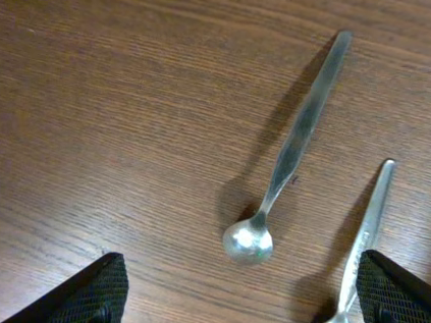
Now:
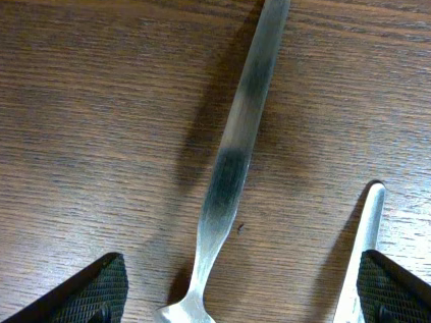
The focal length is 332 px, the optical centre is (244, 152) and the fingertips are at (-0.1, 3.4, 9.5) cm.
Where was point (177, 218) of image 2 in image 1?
[255, 166]
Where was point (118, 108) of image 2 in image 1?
[235, 87]
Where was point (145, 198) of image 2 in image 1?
[236, 148]
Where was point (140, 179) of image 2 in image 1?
[237, 135]
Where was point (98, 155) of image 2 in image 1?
[214, 115]
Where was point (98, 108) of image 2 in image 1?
[223, 86]
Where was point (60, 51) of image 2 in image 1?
[211, 49]
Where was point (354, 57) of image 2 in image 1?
[384, 76]
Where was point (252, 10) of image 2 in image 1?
[328, 41]
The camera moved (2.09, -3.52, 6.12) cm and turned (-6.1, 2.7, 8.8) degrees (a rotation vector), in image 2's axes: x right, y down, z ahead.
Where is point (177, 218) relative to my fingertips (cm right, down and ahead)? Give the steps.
Same point in image 1: (255, 166)
Lens distortion: small
With the camera's turn undone = (255, 166) rotated by (6.1, -2.7, -8.8) degrees = (239, 130)
Shift in y = 130 - 218 = -88 px
Pixels from centre = 130 - 152 = -22 px
Depth = (focal length × move down - pixels from centre × move ahead) / shift = (332 × (-3.52) - (-22) × 6.12) / (-88) = (-1168.64 - (-134.64)) / (-88) = -1034 / (-88) = 11.8 cm
Right of the camera = (x - centre x) × depth / focal length = (177 - 244) × 11.8 / 332 = -2.4 cm
Down from the camera = (y - centre y) × depth / focal length = (218 - 152) × 11.8 / 332 = 2.3 cm
Offset = (right, down, depth) - fingertips = (-2.4, 2.3, 11.8) - (-0.1, 3.4, 9.5) = (-2.3, -1.1, 2.3) cm
If I closed now, would that point be between the fingertips? no
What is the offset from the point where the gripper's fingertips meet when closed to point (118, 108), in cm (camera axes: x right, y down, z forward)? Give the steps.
Same point in image 1: (235, 87)
Lens distortion: small
With the camera's turn undone = (235, 87) rotated by (6.1, -2.7, -8.8) degrees = (206, 53)
Shift in x = 206 - 118 = 88 px
Pixels from centre = 206 - 244 = -38 px
Depth = (focal length × move right - pixels from centre × move ahead) / shift = (332 × 2.09 - (-38) × 6.12) / 88 = (693.88 - (-232.56)) / 88 = 926.44 / 88 = 10.5 cm
Right of the camera = (x - centre x) × depth / focal length = (118 - 244) × 10.5 / 332 = -4.0 cm
Down from the camera = (y - centre y) × depth / focal length = (108 - 152) × 10.5 / 332 = -1.4 cm
Offset = (right, down, depth) - fingertips = (-4.0, -1.4, 10.5) - (-0.1, 3.4, 9.5) = (-3.9, -4.8, 1.0) cm
If I closed now, would that point be between the fingertips? no
